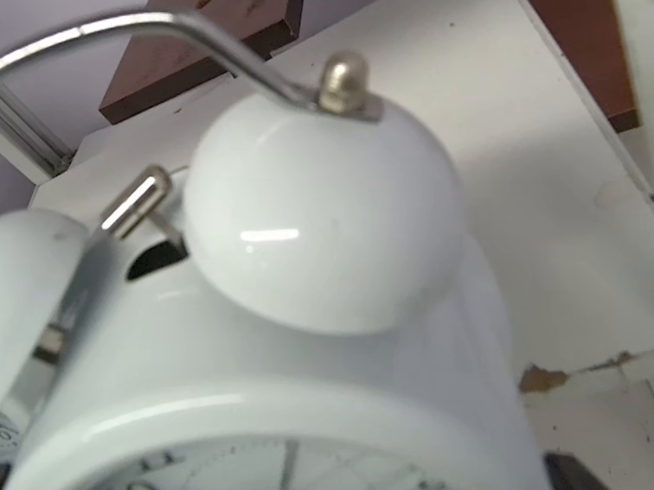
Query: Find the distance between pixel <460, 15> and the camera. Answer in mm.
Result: 243 mm
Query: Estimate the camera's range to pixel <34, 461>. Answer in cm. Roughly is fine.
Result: 7 cm
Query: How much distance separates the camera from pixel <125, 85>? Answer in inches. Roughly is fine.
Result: 15 in
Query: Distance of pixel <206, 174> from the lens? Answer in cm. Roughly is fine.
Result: 7 cm
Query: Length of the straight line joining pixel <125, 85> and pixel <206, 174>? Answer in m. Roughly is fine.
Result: 0.35 m
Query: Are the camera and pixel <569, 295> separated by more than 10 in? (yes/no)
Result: No
